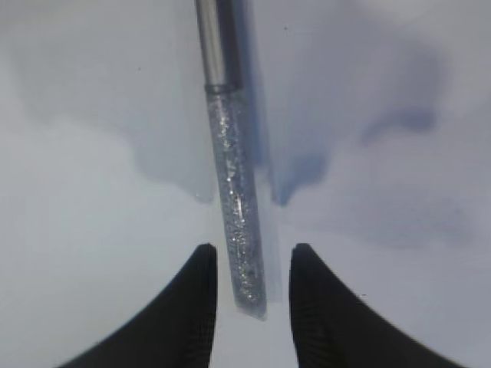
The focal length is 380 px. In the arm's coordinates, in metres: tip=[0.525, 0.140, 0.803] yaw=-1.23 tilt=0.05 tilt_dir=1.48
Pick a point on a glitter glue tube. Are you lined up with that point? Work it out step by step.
Glitter glue tube: at (234, 198)
Spot straight below the gripper: (255, 227)
Gap right in the picture ≈ -0.007 m
Gap up in the picture ≈ 0.012 m
Picture right, in the arm's axes = (cos(yaw), sin(yaw)) = (cos(-1.23), sin(-1.23)) = (0.334, -0.942)
Picture up, in the arm's axes = (-sin(yaw), cos(yaw)) = (0.942, 0.334)
Move = gap right · picture right + gap up · picture up = -0.007 · (0.334, -0.942) + 0.012 · (0.942, 0.334) = (0.009, 0.011) m
New position = tip + move = (0.525, 0.140) + (0.009, 0.011) = (0.534, 0.151) m
Distance to move = √(0.009² + 0.011²) = 0.014 m
Lined up (within 0.02 m)? 0.014 < 0.02, so yes
